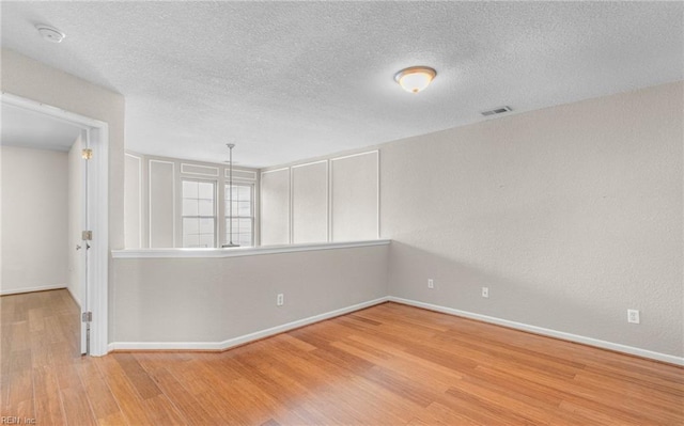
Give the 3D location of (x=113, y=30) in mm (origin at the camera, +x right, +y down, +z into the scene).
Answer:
(-1465, -1173, 2051)

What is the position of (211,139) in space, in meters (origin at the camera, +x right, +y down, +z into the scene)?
(-1.95, -1.10, 4.77)

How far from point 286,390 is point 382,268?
106 inches

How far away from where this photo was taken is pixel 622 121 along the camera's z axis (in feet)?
9.87

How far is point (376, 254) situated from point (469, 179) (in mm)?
1640

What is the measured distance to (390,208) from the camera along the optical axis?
4.86 meters

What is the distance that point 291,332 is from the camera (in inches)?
138

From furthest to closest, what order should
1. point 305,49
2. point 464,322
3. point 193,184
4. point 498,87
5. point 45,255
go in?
point 193,184 > point 45,255 > point 464,322 > point 498,87 > point 305,49

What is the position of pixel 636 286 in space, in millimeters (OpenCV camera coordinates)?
(2690, 674, 2918)

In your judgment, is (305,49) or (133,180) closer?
(305,49)

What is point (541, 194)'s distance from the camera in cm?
348

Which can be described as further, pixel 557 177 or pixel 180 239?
pixel 180 239

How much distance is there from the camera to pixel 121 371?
2.54 meters

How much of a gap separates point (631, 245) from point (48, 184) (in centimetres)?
798

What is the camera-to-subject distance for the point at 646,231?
289 cm

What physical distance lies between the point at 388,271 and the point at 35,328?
4.29 metres

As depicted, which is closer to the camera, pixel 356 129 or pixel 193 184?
pixel 356 129

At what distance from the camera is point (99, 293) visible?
112 inches

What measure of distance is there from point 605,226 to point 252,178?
6382mm

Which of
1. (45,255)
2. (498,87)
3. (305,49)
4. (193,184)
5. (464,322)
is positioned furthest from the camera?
(193,184)

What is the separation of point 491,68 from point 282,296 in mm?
2956

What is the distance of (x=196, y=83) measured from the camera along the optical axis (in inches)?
113

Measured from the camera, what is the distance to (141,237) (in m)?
5.87
